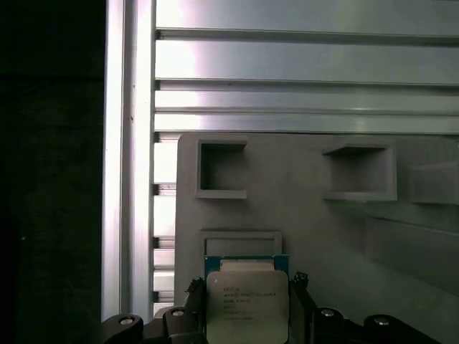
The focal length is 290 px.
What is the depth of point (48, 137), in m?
1.030
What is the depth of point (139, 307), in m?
0.212
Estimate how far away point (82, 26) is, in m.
1.042
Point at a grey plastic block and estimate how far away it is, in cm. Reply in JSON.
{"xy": [363, 165], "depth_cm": 20.3}
